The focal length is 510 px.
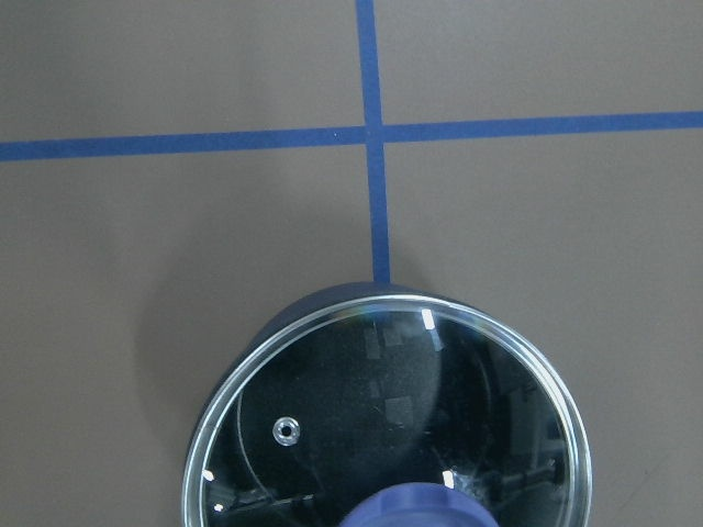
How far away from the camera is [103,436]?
0.951 ft

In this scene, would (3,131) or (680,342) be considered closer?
(3,131)

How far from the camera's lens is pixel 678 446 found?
0.33 m

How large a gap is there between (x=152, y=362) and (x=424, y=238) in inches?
6.74

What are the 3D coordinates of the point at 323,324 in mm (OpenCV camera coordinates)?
(-13, 27, 230)

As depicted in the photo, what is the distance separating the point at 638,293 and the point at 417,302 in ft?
0.56

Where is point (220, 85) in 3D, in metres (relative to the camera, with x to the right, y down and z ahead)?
(-0.072, -0.099, 0.280)

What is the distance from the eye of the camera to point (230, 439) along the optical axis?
236 mm

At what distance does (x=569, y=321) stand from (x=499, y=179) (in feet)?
0.32

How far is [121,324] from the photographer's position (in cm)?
28.6

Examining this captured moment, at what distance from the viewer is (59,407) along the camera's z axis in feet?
0.94

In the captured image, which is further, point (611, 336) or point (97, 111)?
point (611, 336)

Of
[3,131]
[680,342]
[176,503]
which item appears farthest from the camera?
[680,342]

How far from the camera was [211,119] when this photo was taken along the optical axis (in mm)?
281

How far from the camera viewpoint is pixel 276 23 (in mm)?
280

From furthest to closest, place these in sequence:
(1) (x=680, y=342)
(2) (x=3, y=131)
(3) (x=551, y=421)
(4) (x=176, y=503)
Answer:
(1) (x=680, y=342) > (4) (x=176, y=503) > (2) (x=3, y=131) > (3) (x=551, y=421)

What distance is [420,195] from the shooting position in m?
0.30

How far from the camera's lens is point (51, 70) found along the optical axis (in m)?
0.27

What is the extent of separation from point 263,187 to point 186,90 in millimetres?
66

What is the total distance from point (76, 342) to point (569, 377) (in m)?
0.29

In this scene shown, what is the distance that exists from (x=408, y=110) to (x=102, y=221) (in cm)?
18.1

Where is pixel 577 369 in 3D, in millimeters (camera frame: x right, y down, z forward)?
(139, 64, 314)

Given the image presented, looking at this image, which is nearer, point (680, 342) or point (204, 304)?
point (204, 304)
